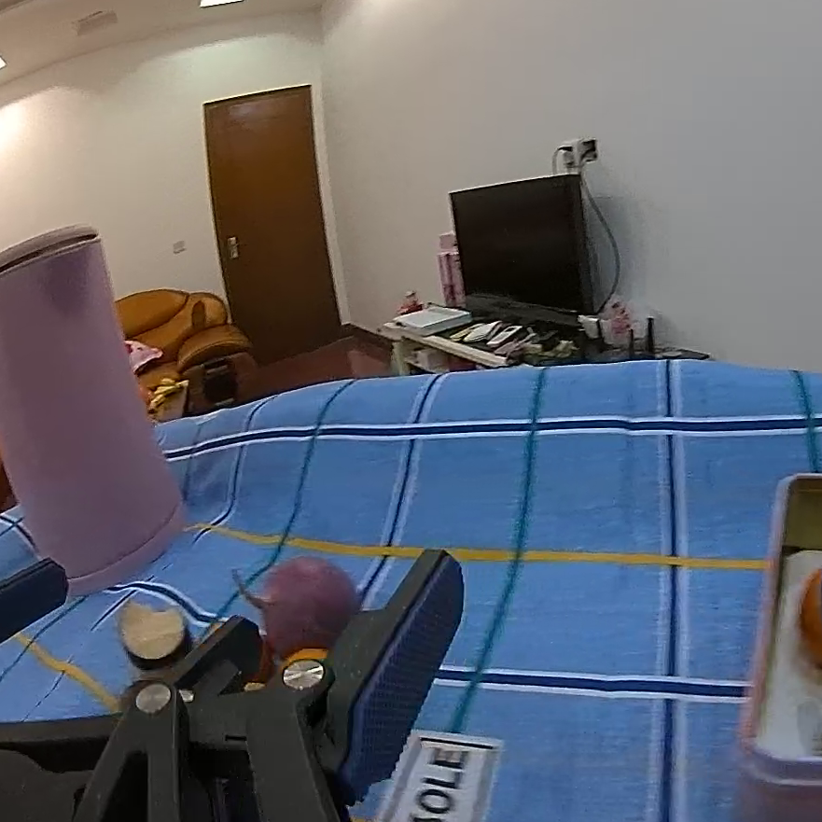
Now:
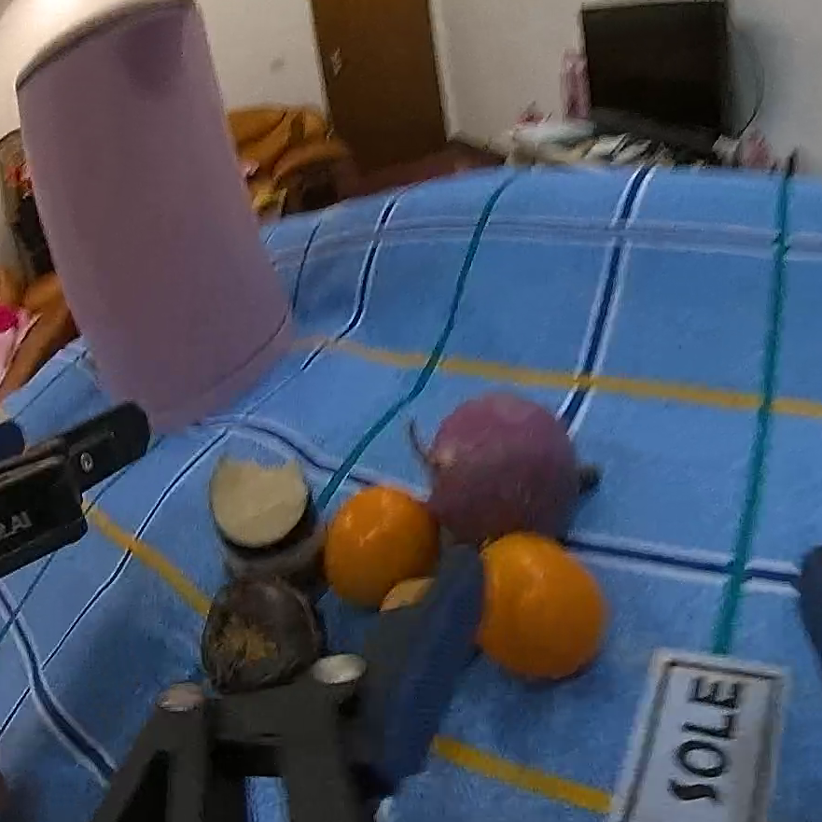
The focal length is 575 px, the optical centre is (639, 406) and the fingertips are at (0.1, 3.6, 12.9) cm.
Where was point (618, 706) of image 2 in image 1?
[382, 767]
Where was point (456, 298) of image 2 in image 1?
[300, 488]
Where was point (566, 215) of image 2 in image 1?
[376, 418]
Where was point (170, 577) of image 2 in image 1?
[90, 686]
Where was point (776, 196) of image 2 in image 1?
[533, 389]
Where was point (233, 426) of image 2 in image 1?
[137, 587]
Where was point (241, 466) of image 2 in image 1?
[140, 609]
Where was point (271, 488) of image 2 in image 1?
[161, 624]
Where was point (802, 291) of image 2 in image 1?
[550, 463]
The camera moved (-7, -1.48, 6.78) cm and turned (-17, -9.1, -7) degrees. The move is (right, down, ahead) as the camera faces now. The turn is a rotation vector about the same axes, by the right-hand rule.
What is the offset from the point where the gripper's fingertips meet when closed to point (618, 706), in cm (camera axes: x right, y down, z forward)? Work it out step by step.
Same point in image 1: (382, 767)
Lens distortion: too large to triangulate
Estimated depth: about 13.8 cm
Right of the camera: about -0.6 cm
Down from the camera: about 8.0 cm
Offset = (right, down, depth) - fingertips = (-0.6, 8.0, 13.8) - (0.1, 3.6, 12.9) = (-0.7, 4.4, 0.9) cm
Would closing now pinch that exact spot? no
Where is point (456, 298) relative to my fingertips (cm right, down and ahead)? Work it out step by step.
Same point in image 1: (300, 488)
Lens distortion: too large to triangulate
Estimated depth: about 28.0 cm
Right of the camera: about -9.4 cm
Down from the camera: about -5.5 cm
Offset = (right, down, depth) - fingertips = (-9.4, -5.5, 28.0) - (0.1, 3.6, 12.9) = (-9.5, -9.1, 15.1) cm
Would closing now pinch that exact spot? no
